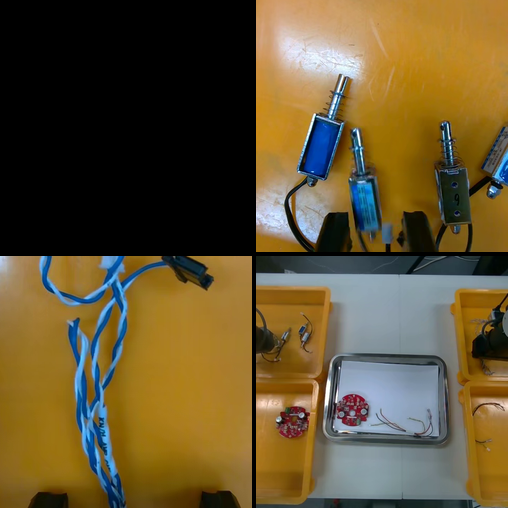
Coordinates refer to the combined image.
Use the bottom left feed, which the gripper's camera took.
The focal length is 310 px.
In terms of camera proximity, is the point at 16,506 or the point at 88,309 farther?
the point at 16,506

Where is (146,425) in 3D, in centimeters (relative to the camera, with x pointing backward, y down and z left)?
(-9.6, 1.3, -0.6)

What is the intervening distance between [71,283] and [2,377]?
0.04 meters

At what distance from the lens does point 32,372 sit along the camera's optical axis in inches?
3.59

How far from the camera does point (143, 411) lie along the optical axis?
94 mm

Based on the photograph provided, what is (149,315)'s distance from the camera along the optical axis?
0.278 feet

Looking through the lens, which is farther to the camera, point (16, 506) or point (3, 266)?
point (16, 506)

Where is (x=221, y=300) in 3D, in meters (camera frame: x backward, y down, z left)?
(-0.083, -0.023, -0.027)

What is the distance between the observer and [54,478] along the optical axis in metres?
0.10

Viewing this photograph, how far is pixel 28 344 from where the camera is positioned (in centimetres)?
8.8

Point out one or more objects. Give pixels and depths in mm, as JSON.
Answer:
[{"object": "black plug", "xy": [188, 267], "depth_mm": 71}]

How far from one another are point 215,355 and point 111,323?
3.1 cm

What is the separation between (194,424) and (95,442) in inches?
1.21

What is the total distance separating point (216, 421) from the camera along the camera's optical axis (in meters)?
0.10

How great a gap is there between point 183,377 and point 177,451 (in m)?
0.03

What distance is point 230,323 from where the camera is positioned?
0.09 metres

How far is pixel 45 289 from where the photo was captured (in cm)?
8.3
